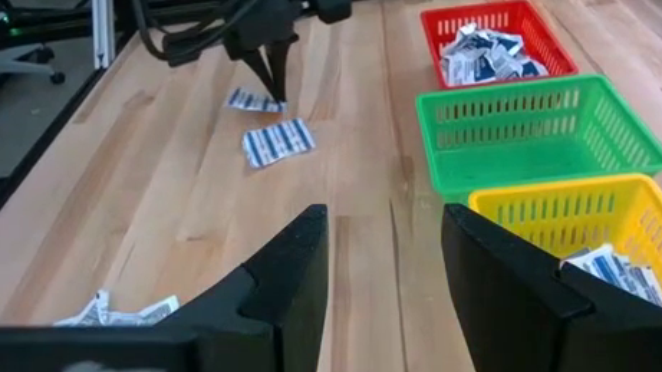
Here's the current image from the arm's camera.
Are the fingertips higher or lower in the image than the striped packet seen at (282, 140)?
Lower.
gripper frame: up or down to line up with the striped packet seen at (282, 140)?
Down.
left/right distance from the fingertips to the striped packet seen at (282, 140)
3.1 in to the left.
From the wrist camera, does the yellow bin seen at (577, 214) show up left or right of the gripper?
Right.
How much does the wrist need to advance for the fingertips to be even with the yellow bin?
6.7 in.
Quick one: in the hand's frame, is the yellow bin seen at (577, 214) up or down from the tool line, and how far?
3.5 in down.
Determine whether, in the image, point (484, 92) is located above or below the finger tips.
Above.
